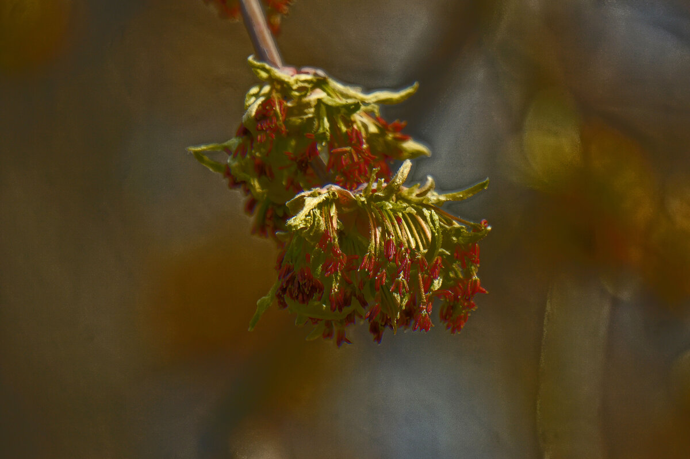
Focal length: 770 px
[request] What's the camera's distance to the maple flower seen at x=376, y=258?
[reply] 0.081 m
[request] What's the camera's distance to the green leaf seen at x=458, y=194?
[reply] 0.086 m
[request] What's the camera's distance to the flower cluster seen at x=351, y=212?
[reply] 0.084 m
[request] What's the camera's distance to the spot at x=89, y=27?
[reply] 0.128 m
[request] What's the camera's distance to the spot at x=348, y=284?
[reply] 0.085 m
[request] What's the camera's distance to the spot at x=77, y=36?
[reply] 0.128 m
